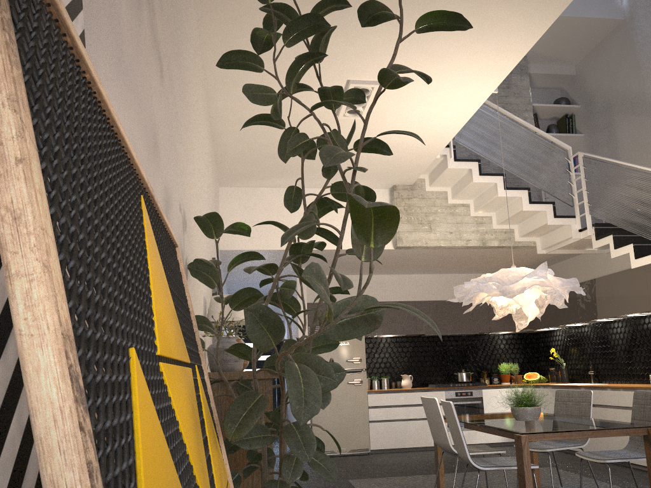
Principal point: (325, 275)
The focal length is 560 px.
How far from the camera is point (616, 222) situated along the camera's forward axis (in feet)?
19.4

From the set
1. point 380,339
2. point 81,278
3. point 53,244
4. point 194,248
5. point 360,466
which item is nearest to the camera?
point 53,244

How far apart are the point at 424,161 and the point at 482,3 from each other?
9.34 ft

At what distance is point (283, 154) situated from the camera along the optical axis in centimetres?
213

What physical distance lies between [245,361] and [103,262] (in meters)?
3.60

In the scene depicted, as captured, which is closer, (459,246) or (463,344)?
(459,246)

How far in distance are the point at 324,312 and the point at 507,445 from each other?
7.78 m

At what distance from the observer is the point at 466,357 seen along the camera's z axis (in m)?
9.17

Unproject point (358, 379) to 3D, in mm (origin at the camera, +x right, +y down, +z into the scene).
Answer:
(474, 1515, 8144)

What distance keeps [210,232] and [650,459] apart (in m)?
3.32

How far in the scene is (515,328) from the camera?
9.02 metres

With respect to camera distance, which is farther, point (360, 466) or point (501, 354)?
point (501, 354)

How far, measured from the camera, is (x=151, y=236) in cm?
116

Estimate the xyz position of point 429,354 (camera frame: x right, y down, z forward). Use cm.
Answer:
(168, 128, 909)

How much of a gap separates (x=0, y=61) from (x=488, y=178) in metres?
6.63

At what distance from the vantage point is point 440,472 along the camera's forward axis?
526 centimetres

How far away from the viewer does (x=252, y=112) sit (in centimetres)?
520

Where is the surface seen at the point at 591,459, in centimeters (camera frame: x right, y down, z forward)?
(200, 138, 423)

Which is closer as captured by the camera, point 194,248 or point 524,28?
point 194,248

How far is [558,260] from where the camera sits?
854 cm

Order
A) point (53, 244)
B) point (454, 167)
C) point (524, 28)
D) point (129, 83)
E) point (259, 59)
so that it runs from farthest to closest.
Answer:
1. point (454, 167)
2. point (524, 28)
3. point (259, 59)
4. point (129, 83)
5. point (53, 244)

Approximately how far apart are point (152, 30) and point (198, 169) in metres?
1.88

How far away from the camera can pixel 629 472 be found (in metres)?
6.00
